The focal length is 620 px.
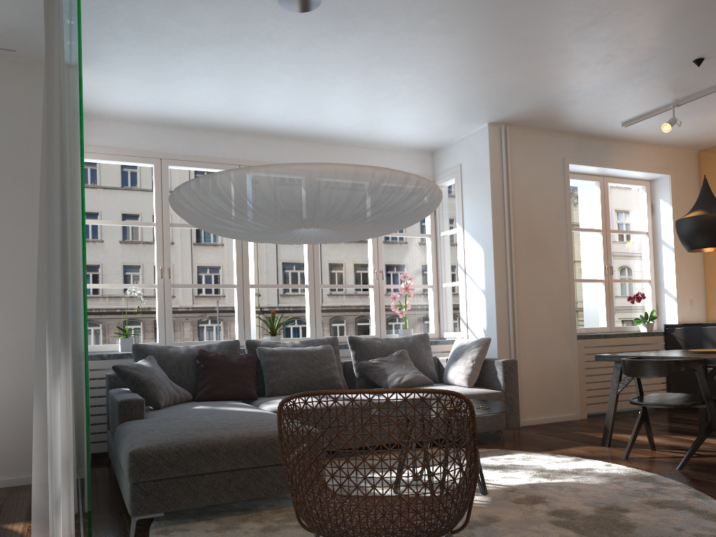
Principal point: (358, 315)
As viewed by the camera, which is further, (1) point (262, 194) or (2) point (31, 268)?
(2) point (31, 268)

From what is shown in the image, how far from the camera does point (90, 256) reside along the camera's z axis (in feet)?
189

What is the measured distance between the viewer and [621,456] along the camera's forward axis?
4.22m

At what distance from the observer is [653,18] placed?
12.6ft

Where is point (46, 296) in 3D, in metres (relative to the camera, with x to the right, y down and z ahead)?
(-1.26, -0.07, 2.50)

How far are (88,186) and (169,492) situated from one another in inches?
2421

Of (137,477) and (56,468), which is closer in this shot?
(56,468)

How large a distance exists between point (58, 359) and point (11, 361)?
180cm

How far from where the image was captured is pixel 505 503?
3.15m

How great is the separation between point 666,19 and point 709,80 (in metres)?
1.31

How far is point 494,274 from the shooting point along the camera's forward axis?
5625 millimetres

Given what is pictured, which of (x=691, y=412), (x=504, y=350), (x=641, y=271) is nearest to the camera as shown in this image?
(x=504, y=350)

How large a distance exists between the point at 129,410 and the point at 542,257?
3.96 m

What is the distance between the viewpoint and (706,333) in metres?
6.05

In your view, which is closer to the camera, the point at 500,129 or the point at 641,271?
the point at 500,129

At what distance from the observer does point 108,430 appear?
457 cm

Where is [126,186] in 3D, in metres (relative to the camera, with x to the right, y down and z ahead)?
(-21.74, -12.11, 58.18)

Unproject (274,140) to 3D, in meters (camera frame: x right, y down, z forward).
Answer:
(-0.78, -1.64, 5.80)

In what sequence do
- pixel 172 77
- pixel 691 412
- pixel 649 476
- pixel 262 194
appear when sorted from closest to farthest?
pixel 262 194 → pixel 649 476 → pixel 172 77 → pixel 691 412

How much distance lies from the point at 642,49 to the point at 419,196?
242 centimetres

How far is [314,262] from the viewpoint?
5.91m

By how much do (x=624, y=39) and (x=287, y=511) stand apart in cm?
366

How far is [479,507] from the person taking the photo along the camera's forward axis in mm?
3066
